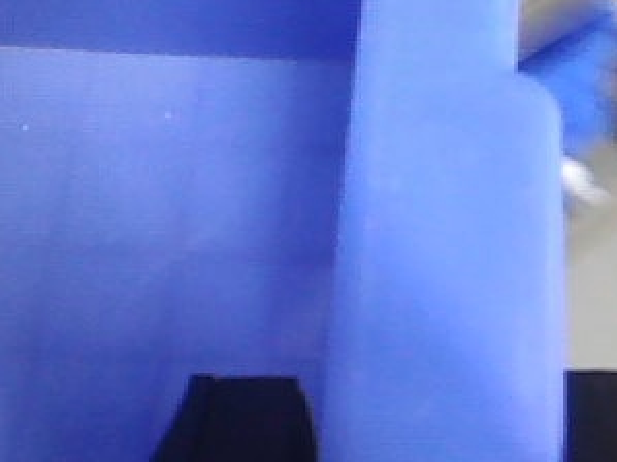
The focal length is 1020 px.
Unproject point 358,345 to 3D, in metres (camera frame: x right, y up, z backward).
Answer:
(0.005, -0.011, -0.101)

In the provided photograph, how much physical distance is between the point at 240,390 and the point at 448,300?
0.079 ft

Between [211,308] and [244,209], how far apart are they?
1.19 inches

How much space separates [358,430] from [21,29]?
241mm

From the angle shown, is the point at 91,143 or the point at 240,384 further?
the point at 91,143

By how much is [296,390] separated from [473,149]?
0.104 ft

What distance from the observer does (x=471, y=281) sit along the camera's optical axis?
0.103 meters

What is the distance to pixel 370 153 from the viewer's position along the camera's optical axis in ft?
0.362

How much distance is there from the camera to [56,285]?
0.291 metres

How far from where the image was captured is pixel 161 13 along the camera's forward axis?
0.283 m

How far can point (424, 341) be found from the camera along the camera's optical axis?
10.1 cm

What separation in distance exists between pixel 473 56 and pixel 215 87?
198mm

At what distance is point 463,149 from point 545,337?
0.075 ft

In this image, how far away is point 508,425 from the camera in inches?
3.81

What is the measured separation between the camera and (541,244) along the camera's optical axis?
10.4 cm

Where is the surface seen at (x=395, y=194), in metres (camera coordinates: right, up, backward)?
(0.009, 0.004, -0.108)

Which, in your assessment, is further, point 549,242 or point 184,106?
point 184,106

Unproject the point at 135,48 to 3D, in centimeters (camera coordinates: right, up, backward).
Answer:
(-5.1, 5.4, -30.6)

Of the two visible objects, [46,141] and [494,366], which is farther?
[46,141]

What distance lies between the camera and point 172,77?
30.7cm

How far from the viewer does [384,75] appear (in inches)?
4.46
